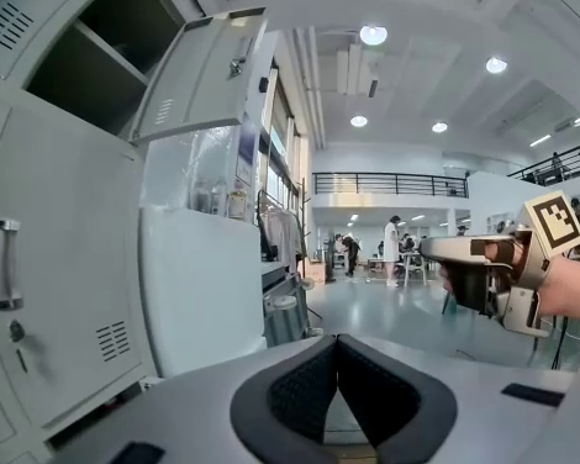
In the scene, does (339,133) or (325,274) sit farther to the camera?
(339,133)

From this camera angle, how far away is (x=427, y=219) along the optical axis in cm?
460.9

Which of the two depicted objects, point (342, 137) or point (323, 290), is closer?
point (323, 290)

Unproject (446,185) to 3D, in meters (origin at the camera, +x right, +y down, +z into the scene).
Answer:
(4.676, -1.549, 4.411)

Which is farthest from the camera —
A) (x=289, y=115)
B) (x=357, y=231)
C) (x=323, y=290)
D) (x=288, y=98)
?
(x=357, y=231)

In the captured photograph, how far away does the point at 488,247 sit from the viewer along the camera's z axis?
12.8cm

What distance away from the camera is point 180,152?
1.833 ft

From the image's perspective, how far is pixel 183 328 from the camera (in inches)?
15.77

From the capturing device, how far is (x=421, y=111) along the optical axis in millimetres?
3973

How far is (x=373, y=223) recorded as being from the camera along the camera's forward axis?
521.7 centimetres

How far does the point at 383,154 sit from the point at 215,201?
611.8 centimetres

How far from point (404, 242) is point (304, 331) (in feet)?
11.35

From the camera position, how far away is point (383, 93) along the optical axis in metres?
3.81

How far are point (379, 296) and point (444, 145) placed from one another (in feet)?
18.62

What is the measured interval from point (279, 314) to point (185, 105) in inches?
45.22

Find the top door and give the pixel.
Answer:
(212,69)

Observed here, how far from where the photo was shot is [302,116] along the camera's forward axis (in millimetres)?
4599

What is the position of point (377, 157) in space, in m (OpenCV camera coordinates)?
(2.694, -2.469, 5.368)
